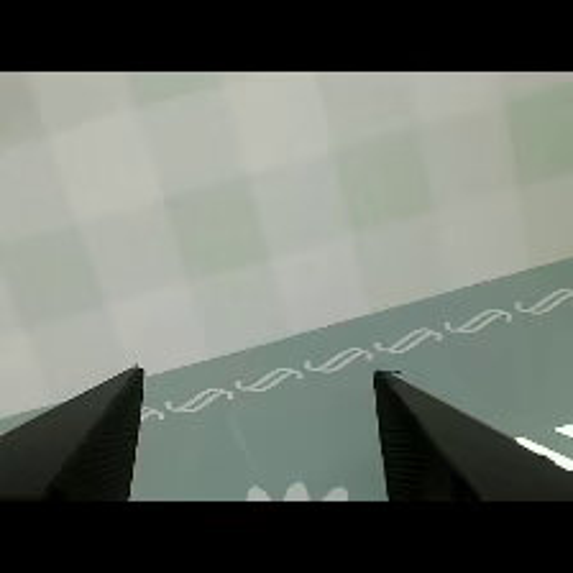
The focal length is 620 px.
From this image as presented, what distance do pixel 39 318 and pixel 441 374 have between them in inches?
7.58

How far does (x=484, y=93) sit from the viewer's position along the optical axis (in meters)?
0.27

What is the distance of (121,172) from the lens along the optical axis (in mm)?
267

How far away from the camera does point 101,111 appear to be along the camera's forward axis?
26.1cm

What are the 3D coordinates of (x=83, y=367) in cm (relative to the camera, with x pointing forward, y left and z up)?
(28.9, 8.6, -3.3)

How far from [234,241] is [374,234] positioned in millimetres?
64

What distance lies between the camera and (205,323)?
28.7 centimetres

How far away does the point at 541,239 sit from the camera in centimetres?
28.6

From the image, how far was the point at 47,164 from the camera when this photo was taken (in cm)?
26.4

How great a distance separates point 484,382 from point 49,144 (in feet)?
0.76

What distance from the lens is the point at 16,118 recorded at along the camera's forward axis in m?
0.26

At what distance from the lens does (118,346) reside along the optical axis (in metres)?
0.29

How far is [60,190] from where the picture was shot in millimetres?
268

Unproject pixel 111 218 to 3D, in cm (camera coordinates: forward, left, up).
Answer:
(27.2, 6.9, 3.5)

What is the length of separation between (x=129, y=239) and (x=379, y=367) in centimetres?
13.3

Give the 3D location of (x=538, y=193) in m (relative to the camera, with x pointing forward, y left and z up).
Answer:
(0.281, -0.124, 0.047)

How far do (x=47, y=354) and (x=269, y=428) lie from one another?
0.11 m

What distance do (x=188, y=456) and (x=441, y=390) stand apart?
0.13 meters
